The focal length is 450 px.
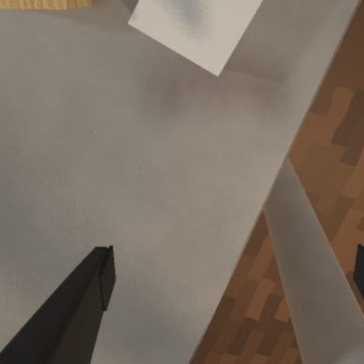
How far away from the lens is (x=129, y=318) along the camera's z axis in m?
0.290

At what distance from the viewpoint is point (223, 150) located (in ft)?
0.791

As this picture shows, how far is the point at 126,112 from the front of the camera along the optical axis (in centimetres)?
23.5

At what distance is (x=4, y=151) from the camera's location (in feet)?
0.813

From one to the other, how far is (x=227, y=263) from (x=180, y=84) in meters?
0.111

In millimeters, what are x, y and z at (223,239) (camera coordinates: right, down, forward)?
(25, 34, 264)

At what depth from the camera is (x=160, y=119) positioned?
0.236 metres

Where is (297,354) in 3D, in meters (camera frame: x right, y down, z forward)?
(0.379, 0.564, 1.461)

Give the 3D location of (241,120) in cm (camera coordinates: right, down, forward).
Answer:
(3.1, -3.3, 23.4)

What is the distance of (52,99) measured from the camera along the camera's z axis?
23.4 cm

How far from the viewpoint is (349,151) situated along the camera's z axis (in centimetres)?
117.0

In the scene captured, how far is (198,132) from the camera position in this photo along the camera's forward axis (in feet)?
0.780

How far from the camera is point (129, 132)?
9.44 inches
